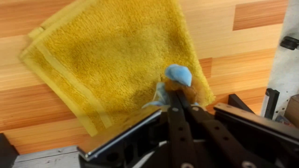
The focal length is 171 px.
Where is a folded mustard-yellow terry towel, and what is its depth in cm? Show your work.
Position in the image: (126, 58)
Endpoints: (42, 79), (191, 39)
Size in pixels = sqrt((191 - 42)**2 + (79 - 39)**2) = 154 px
Physical size ~ 18.0 cm
Depth = focal length * physical size / size in pixels = 171 * 18.0 / 154 = 20.0 cm
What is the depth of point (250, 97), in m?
0.263
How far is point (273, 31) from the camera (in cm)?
21.6
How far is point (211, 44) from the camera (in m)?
0.215
